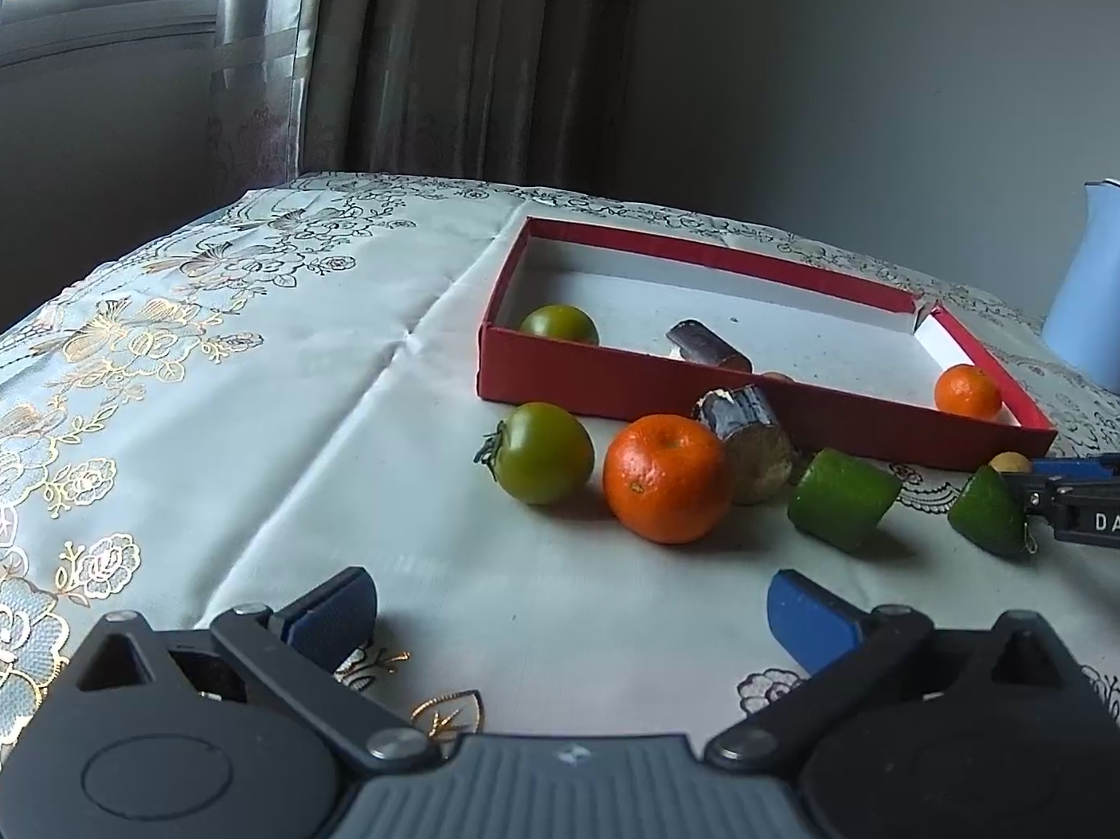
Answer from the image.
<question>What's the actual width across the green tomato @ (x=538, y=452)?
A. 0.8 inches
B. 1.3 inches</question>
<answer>B</answer>
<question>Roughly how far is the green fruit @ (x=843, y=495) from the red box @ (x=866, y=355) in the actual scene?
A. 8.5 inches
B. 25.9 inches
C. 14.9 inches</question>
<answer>A</answer>
